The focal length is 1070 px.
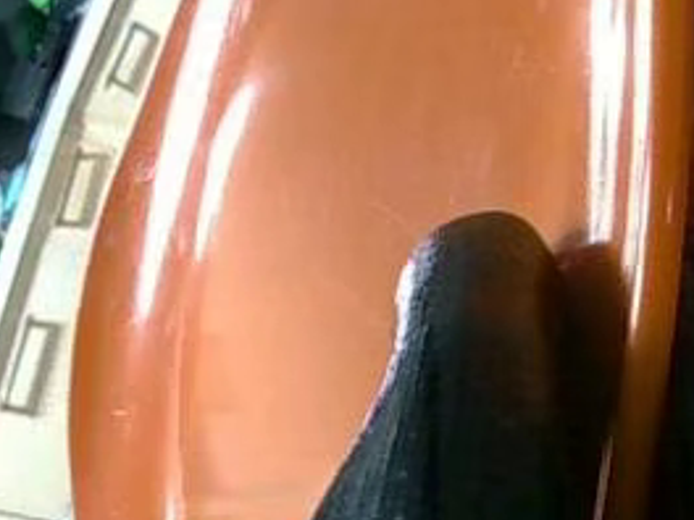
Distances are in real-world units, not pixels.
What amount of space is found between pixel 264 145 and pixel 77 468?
3.71 inches

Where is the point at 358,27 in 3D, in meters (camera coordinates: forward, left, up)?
(0.167, -0.002, 0.037)

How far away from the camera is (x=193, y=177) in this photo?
238 millimetres

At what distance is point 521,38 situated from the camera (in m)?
0.118

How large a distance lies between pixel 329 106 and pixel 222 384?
0.188 feet

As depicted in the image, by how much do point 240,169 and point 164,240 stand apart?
3.7 centimetres

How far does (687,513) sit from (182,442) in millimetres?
155

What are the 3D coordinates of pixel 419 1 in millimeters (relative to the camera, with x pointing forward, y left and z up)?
(146, -10, 36)

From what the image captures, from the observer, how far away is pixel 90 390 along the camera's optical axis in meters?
0.257

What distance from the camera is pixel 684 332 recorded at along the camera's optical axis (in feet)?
0.250

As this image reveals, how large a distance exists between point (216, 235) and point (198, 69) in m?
0.043

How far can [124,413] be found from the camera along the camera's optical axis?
0.788ft

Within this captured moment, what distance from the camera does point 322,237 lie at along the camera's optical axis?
16.7cm

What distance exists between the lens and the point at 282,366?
17.4 cm

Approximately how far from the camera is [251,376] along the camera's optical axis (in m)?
0.186

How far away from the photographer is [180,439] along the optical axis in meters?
0.212

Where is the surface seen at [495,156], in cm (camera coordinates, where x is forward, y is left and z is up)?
(11.9, -1.7, 1.2)

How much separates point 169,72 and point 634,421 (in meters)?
0.202
